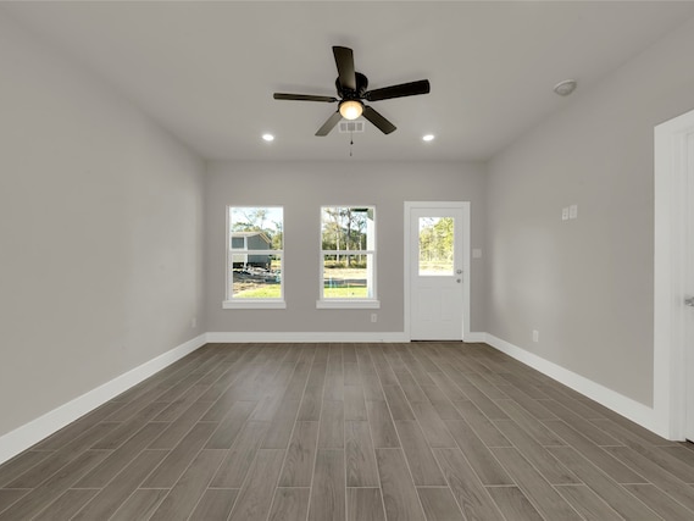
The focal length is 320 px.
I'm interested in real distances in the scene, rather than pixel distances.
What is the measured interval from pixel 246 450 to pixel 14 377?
1567 mm

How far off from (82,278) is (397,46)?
10.2ft

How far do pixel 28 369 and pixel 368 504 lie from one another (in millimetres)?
2375

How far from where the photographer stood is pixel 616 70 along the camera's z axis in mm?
2684

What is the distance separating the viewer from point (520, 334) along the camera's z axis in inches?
162

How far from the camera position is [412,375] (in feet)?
11.7

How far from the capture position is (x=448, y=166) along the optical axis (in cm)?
512

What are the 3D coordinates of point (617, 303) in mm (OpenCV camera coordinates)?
(2272, 358, 2701)

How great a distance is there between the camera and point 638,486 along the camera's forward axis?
5.82 ft

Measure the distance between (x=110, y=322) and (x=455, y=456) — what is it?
121 inches

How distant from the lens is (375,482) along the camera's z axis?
1.78 metres

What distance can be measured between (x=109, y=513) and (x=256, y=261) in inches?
149

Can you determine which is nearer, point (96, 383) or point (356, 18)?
point (356, 18)

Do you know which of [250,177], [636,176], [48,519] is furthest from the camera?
[250,177]

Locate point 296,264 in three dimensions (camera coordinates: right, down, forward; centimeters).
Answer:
(-80, 6, 506)

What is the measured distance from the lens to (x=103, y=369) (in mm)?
2807

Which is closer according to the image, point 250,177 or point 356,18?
point 356,18

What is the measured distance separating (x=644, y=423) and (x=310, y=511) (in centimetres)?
256

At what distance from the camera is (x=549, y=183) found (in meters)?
3.59

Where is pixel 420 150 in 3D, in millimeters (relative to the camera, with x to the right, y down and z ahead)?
(1044, -1576, 4577)

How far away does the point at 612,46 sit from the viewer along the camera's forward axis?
2418mm

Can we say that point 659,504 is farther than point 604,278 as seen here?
No

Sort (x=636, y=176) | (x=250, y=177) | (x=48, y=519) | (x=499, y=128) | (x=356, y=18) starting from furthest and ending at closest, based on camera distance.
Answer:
(x=250, y=177), (x=499, y=128), (x=636, y=176), (x=356, y=18), (x=48, y=519)
